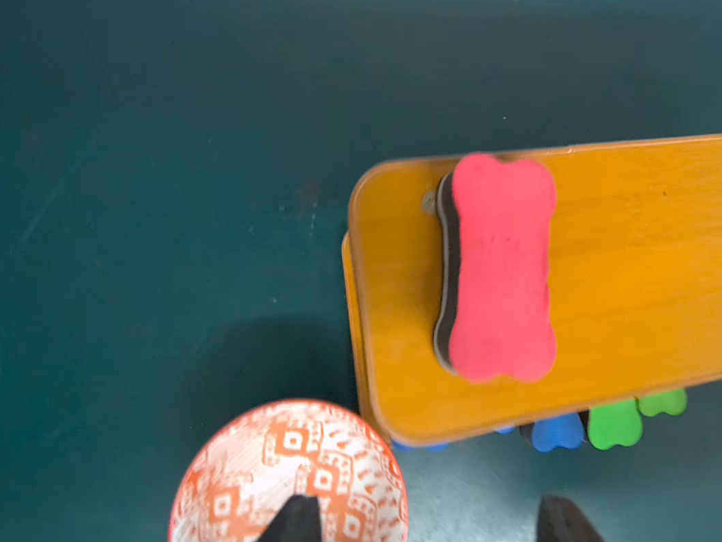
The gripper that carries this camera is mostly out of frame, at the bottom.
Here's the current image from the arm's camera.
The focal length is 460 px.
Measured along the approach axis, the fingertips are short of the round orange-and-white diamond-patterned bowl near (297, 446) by 0.137 metres.
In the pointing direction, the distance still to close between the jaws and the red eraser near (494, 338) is 0.064 metres.
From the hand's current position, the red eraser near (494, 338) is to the right.
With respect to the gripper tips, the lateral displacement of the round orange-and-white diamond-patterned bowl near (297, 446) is 0.079 metres to the left.
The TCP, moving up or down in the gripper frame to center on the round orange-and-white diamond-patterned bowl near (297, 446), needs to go 0.127 metres down.
